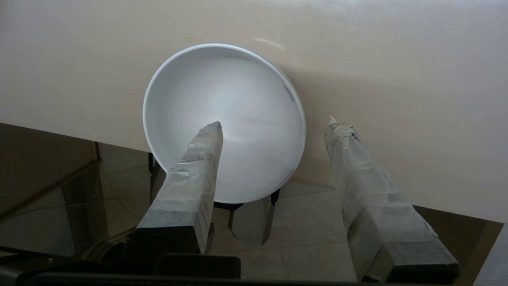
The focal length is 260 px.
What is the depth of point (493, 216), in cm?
22.6
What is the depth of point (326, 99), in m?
0.212
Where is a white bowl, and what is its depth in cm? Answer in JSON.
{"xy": [216, 84], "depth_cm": 20.0}
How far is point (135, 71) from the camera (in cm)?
22.9
